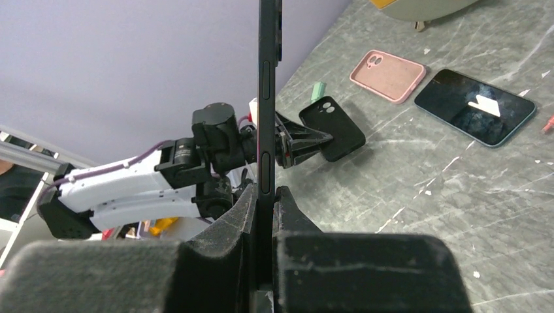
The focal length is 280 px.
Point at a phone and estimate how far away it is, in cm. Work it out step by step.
Pixel: (477, 107)
Opposite edges: (428, 83), (518, 128)
Apparent span = √((518 - 428)² + (128 - 83)²) = 101 px
True span ≈ 14.5 cm
Distance = focal length · true span / apparent span = 280 · 14.5 / 101 = 40.2 cm
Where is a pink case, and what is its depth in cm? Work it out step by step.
Pixel: (387, 74)
Opposite edges: (377, 94), (397, 56)
Apparent span = √((397 - 377)² + (94 - 56)²) = 43 px
True span ≈ 8.0 cm
Distance = focal length · true span / apparent span = 280 · 8.0 / 43 = 52.1 cm
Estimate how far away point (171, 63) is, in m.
0.691
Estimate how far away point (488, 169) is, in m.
0.349
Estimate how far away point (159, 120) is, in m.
0.760
